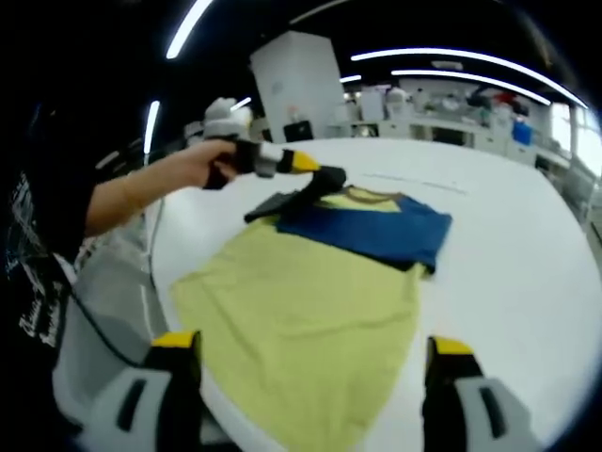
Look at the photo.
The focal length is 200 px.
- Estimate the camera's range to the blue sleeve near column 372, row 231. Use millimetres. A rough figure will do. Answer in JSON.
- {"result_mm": 301}
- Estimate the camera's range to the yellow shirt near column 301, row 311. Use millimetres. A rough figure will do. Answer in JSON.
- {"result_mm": 219}
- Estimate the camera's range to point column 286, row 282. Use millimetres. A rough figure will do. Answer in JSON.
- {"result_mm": 262}
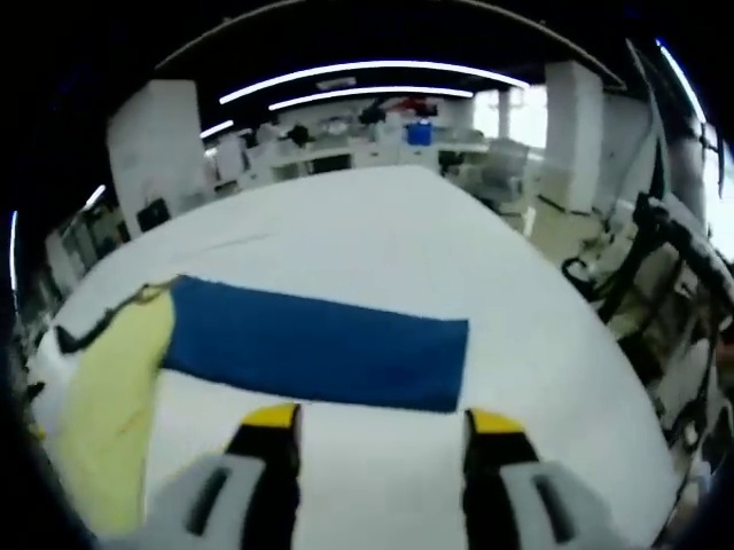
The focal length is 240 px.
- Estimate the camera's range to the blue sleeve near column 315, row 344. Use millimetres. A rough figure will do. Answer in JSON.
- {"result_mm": 204}
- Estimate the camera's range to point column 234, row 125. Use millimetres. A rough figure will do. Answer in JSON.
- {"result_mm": 3962}
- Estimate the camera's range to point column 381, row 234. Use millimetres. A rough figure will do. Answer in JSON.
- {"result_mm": 369}
